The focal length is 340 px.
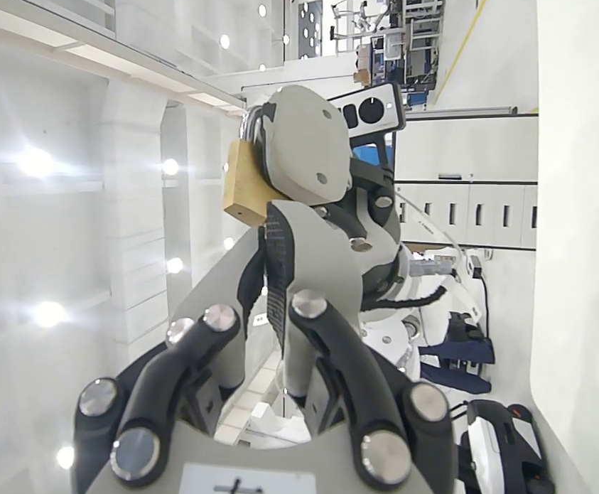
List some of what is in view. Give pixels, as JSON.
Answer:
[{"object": "lock", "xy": [243, 182]}]

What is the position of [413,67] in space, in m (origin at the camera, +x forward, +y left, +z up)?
(5.717, -1.946, 3.019)

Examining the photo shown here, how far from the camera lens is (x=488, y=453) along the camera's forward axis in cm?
212.4

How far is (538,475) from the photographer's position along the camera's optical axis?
195.7cm

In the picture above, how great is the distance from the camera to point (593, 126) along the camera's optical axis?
1.125ft

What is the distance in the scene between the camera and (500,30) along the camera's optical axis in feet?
9.545

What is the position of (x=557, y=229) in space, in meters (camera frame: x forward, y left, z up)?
(0.436, -0.309, 0.023)

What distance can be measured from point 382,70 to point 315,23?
1791mm

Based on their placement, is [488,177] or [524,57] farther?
[524,57]

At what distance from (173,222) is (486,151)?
3.992m

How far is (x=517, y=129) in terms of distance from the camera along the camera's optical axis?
1.859m

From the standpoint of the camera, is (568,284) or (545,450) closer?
(568,284)

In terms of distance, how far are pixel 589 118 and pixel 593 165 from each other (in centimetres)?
4.8

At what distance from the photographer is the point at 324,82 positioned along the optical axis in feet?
17.060

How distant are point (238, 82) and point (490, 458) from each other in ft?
17.786

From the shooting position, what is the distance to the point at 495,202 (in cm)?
193.6

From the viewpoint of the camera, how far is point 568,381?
1.354 ft

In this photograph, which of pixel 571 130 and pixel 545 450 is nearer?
pixel 571 130
